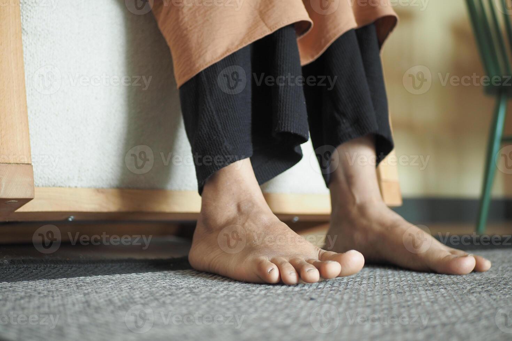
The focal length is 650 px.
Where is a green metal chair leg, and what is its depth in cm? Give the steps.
Location: (492, 160)
Opposite edges: (480, 233), (502, 92)
Size in pixels = √((502 − 480)² + (233 − 92)²) = 143 px
True size ≈ 37.8 cm
Distance from the camera = focal length × true size ÷ size in pixels = 650 × 37.8 ÷ 143 = 171.8 cm
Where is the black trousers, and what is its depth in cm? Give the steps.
Location: (285, 103)
Opposite edges: (186, 127), (382, 82)
Size in pixels = √((382 − 186)² + (127 − 82)²) = 201 px
True size ≈ 29.3 cm
Distance from the camera = focal length × true size ÷ size in pixels = 650 × 29.3 ÷ 201 = 94.8 cm
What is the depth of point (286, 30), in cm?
89.1
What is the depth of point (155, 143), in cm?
101.9
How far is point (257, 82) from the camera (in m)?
0.95
